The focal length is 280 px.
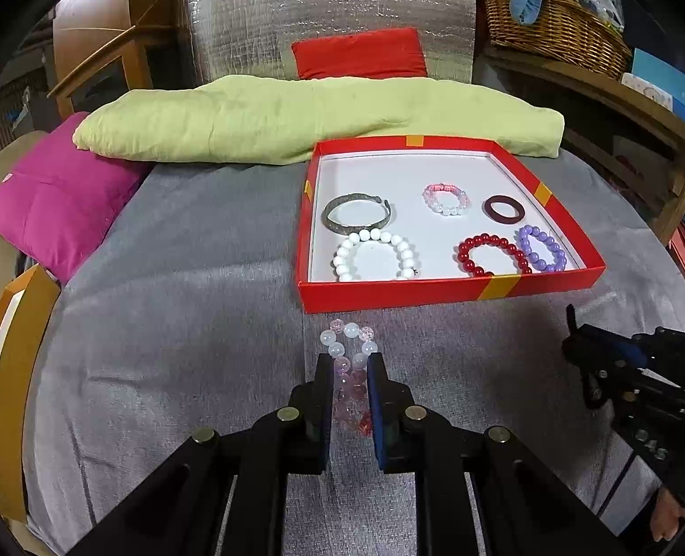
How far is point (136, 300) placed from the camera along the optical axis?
0.676 ft

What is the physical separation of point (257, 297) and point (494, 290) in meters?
0.173

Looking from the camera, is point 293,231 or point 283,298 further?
point 293,231

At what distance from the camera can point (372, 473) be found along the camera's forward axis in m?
0.116

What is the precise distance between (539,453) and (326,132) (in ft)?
1.334

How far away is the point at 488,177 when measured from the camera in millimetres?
299

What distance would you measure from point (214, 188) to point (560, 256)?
1.354 ft

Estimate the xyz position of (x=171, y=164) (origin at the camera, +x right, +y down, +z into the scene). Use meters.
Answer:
(-0.288, -0.196, 0.370)

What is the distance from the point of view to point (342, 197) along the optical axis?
0.873ft

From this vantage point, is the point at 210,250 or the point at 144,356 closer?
the point at 144,356

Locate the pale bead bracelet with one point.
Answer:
[349,364]

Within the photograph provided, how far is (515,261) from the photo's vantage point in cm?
19.9

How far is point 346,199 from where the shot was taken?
0.884ft

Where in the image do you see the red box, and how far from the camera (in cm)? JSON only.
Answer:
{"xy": [436, 292], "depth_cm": 16.9}

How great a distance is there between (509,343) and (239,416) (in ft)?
0.581

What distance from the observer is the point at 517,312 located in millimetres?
169

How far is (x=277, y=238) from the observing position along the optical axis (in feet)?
0.815

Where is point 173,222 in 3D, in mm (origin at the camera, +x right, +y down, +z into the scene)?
(-207, -70, 286)

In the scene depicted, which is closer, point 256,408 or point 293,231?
point 256,408
